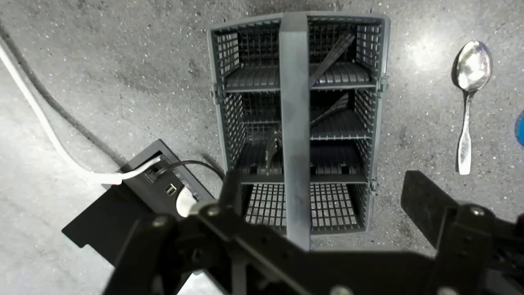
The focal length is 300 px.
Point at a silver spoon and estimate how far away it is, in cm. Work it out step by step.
Location: (473, 72)
Edge pixels: (458, 162), (479, 41)
Size in pixels = √((479 − 458)² + (162 − 41)²) = 123 px
Real size ≈ 15.2 cm
Depth = focal length × real size ÷ size in pixels = 300 × 15.2 ÷ 123 = 37.1 cm
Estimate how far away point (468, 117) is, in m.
0.38
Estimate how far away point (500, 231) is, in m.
0.11
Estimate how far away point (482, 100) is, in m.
0.37
